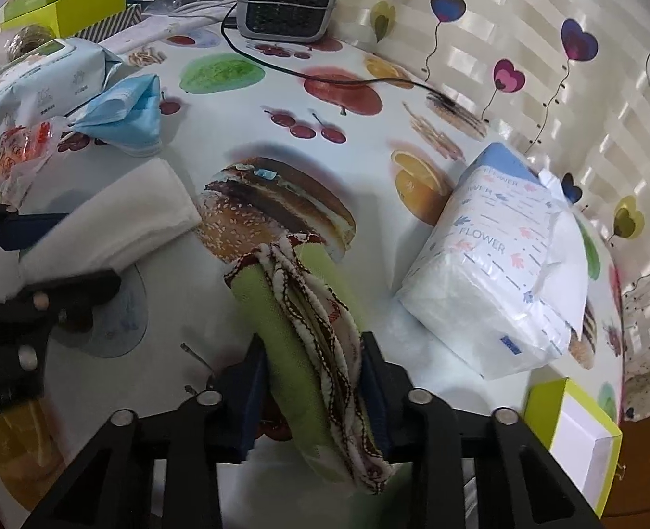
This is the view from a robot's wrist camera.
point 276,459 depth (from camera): 11.1 centimetres
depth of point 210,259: 14.6 centimetres
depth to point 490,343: 13.1 centimetres
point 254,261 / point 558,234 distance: 15.3 centimetres
